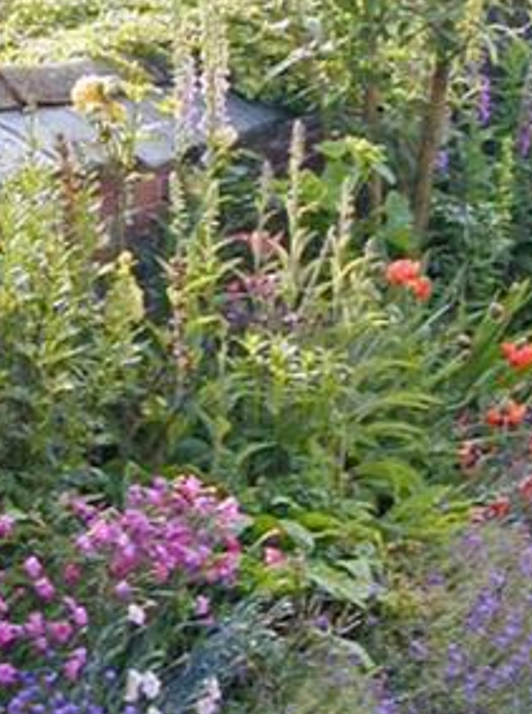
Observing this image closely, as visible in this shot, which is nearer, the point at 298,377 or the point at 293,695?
the point at 293,695

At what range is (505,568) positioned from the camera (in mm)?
4716

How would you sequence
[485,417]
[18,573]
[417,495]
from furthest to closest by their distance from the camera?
[485,417]
[417,495]
[18,573]

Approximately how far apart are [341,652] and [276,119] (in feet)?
10.3

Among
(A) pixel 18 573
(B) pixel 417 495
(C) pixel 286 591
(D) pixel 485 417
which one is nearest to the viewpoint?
(A) pixel 18 573

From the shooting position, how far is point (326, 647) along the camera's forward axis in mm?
3931

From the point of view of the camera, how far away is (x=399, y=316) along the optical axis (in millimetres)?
5422

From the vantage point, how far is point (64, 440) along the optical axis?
12.2ft

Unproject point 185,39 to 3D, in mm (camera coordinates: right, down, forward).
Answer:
(-238, -941, 4982)

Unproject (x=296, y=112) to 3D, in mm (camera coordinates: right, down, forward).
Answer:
(121, -984, 6808)

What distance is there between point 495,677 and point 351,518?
1.98 ft

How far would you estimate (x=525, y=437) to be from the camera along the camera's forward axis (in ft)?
19.3

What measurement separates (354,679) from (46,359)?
0.99m

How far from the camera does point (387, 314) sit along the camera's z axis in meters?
5.45

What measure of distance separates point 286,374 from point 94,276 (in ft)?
2.61

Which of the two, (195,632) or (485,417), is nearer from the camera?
(195,632)

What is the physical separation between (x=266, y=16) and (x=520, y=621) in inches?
120

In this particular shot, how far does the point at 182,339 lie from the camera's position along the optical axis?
4.38 metres

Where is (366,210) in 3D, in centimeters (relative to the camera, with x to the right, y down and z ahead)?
(39, -57, 659)

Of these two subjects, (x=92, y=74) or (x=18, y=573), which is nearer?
(x=18, y=573)

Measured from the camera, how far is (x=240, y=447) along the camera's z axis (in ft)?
14.6

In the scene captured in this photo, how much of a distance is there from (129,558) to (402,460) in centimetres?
174

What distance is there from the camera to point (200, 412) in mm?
4332
